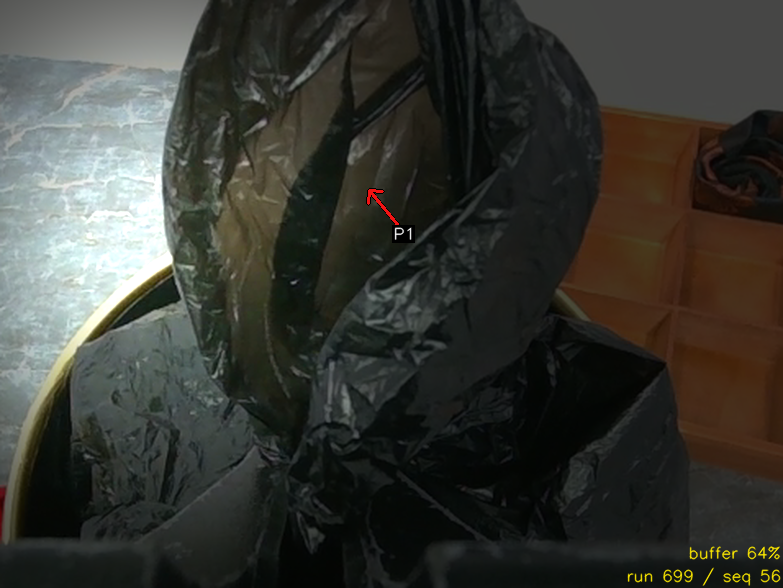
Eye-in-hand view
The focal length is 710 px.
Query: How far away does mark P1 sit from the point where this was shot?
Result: 102 mm.
